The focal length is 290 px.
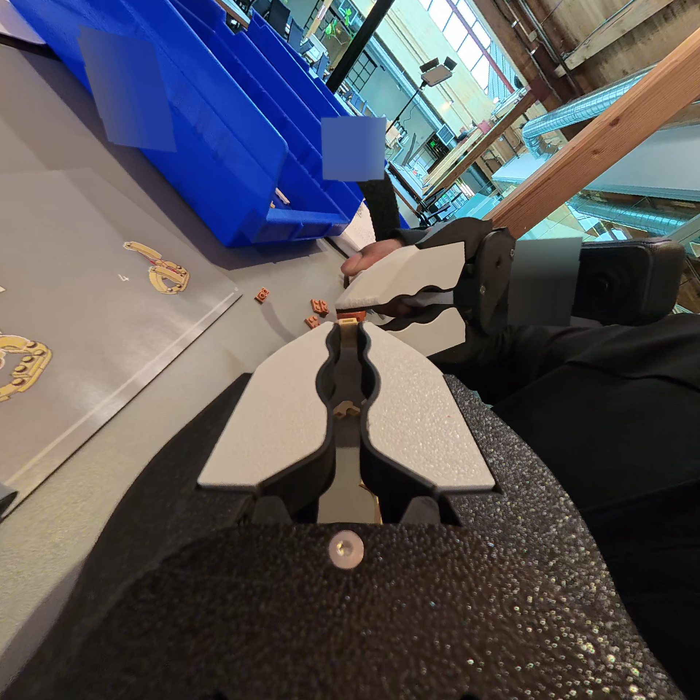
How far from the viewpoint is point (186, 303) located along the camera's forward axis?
192 millimetres

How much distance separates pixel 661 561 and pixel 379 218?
0.291 meters

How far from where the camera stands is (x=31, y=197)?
16.1 cm

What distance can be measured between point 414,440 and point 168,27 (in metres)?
0.302

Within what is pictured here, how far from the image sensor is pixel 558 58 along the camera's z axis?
387.7cm

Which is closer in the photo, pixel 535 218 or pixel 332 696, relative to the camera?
pixel 332 696

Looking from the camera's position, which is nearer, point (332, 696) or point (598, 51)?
point (332, 696)

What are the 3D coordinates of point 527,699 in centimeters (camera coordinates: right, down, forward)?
(2.2, 4.3, 3.6)

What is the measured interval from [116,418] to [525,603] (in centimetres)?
15.9

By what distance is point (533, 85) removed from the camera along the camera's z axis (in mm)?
4322

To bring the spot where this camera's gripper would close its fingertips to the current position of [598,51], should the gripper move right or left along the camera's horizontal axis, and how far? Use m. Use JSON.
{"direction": "right", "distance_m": 3.051}

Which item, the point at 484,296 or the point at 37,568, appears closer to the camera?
the point at 37,568

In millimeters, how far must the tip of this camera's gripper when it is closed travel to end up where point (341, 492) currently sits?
117

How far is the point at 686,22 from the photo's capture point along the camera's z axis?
8.696ft

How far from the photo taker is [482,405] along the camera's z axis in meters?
0.083

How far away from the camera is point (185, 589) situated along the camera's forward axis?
4.5 centimetres

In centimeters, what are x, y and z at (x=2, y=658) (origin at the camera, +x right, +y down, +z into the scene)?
(-9.6, 8.5, 8.1)

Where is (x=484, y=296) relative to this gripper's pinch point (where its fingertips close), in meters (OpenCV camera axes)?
(0.091, -0.025, 0.055)

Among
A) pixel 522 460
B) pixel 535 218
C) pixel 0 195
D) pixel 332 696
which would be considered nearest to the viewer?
pixel 332 696

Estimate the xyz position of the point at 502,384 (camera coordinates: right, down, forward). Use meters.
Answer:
(0.213, 0.049, 0.412)

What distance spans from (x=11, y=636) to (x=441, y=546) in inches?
5.01

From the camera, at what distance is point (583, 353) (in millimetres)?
326

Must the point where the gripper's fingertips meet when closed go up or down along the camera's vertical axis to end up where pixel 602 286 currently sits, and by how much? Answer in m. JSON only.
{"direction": "up", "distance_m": 0.025}

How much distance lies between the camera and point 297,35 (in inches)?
159.00

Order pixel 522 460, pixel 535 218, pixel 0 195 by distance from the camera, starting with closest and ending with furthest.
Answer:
pixel 522 460, pixel 0 195, pixel 535 218

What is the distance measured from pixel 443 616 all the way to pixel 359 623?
0.012m

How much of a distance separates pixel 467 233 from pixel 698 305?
6186 mm
